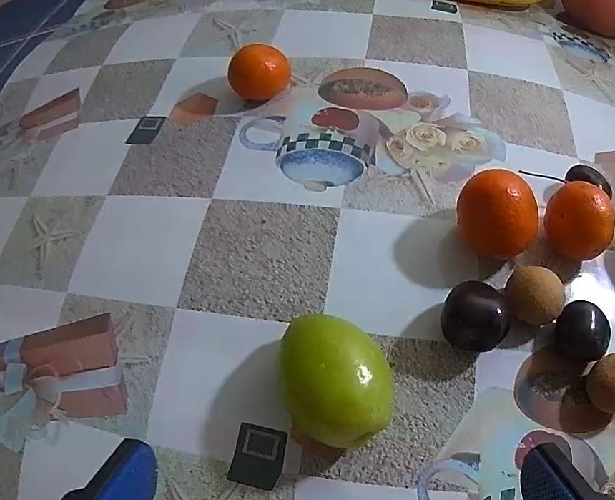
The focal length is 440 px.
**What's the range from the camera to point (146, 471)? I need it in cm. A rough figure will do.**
10 centimetres

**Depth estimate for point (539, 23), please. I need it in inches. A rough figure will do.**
12 inches

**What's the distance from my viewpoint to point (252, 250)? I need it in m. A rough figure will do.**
0.20 metres

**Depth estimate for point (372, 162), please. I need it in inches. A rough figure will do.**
9 inches

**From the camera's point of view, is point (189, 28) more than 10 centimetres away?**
yes

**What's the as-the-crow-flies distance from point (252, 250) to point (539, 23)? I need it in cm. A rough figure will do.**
30 centimetres

